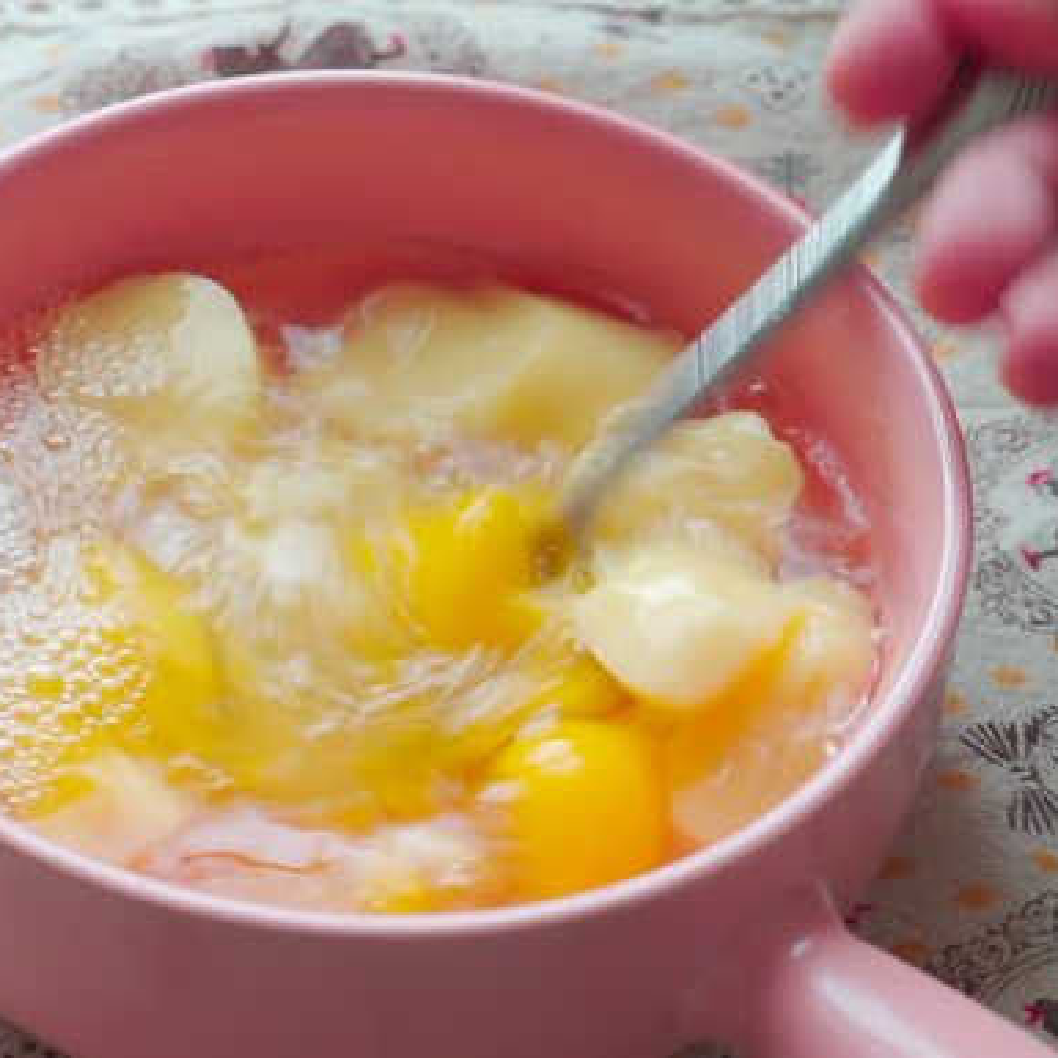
Estimate how far from the lens the bowl rim is. I need it in mm.
Answer: Approximately 374 mm.
From where the camera sits, does the metal spoon lie nearer than the surface at <4, 31>?
Answer: Yes.
What's the depth of the surface at <627, 314> in this frame (mm)?
Answer: Approximately 496 mm.
Find the depth of the surface at <402, 674>. I need it in mm.
Answer: Approximately 434 mm.
Measure the metal spoon at <798, 278> to the bowl rim at <317, 921>, straight line. I need it in mm.
Answer: Approximately 120 mm.
